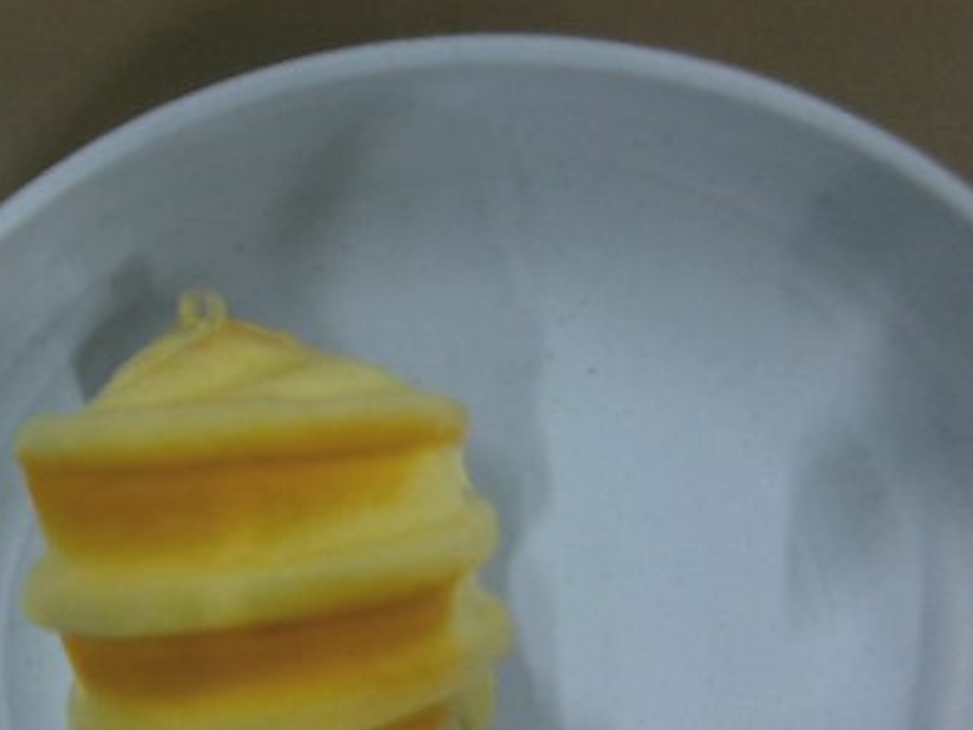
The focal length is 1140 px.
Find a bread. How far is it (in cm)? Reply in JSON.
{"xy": [273, 617], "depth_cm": 12.7}
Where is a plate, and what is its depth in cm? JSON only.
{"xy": [719, 419], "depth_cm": 16.9}
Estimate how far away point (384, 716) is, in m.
0.132
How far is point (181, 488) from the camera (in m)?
0.127
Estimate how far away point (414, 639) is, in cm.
13.6
